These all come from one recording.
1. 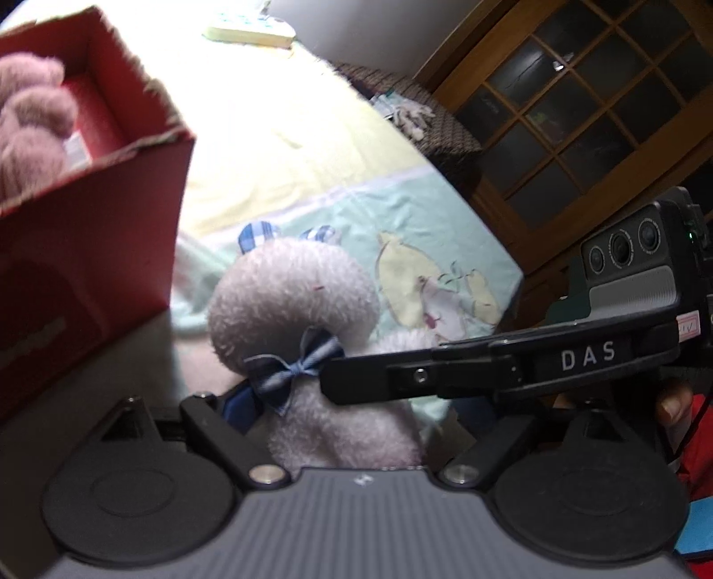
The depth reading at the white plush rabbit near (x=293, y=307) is 4.7 inches.
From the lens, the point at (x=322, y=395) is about 4.6 inches away.
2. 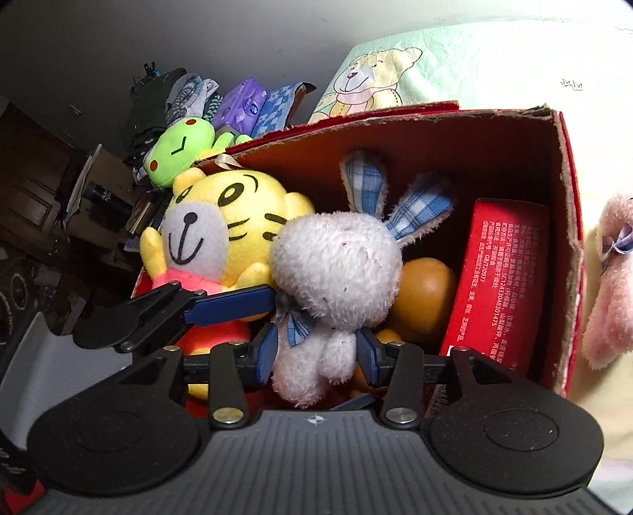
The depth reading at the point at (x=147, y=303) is 6.3 inches.
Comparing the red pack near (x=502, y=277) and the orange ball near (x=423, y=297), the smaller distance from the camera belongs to the red pack.
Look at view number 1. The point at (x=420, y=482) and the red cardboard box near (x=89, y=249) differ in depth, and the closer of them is the point at (x=420, y=482).
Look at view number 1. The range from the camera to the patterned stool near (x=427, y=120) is 37.9 inches.
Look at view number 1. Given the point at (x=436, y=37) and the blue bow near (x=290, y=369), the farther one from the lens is the point at (x=436, y=37).
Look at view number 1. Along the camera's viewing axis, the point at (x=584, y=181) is 46.2 inches out.
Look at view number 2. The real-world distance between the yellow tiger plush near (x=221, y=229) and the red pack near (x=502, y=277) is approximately 6.7 inches.
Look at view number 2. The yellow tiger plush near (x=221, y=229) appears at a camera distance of 7.5 inches.
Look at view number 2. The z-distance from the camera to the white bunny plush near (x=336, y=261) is 5.6 inches.
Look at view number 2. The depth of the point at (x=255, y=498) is 1.3 inches.
